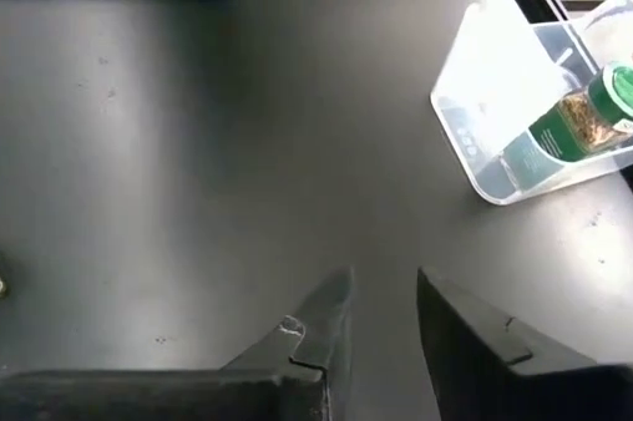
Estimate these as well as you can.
<question>how much further does the gripper need to advance to be level with the green-lidded jar @ <588, 111>
Tell me briefly.</question>
<answer>Around 17.5 cm forward.</answer>
<question>Across and up/down, how far is the green-lidded jar @ <588, 111> from where the TCP is pointing? Tell me briefly.</question>
<answer>14.1 cm right and 2.9 cm up.</answer>
